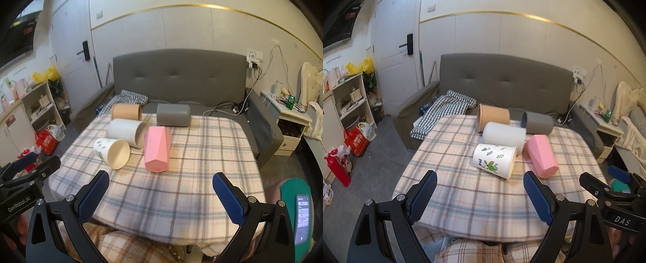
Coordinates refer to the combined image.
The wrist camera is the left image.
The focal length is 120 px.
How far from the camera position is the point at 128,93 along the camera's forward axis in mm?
1030

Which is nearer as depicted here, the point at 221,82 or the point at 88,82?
the point at 221,82

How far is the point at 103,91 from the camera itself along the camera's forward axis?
100.1 centimetres

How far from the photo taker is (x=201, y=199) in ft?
0.691

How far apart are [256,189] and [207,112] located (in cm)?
73.7

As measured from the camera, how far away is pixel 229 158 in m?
0.281

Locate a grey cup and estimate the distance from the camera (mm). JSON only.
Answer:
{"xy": [173, 115], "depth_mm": 365}

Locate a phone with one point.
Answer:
(301,218)

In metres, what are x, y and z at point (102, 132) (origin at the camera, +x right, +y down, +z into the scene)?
(-0.210, -0.011, 0.411)

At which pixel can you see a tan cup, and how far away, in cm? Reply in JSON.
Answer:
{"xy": [126, 112], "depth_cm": 37.0}

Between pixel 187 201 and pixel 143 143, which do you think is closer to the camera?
pixel 187 201

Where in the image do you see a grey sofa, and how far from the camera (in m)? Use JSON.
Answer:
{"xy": [181, 80], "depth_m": 0.895}

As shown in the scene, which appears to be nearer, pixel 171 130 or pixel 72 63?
pixel 171 130

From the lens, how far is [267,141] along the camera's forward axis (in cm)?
47.8

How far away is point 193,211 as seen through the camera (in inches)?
7.65

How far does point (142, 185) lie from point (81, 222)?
0.204m

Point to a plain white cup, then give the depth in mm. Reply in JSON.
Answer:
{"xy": [127, 131], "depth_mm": 302}

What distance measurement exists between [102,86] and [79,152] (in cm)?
102.2

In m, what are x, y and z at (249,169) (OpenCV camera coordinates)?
(0.217, 0.083, 0.245)

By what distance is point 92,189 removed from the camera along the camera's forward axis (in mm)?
74

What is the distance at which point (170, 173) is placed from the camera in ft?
0.883

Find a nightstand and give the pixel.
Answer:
(292, 125)

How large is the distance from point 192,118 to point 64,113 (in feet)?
6.618
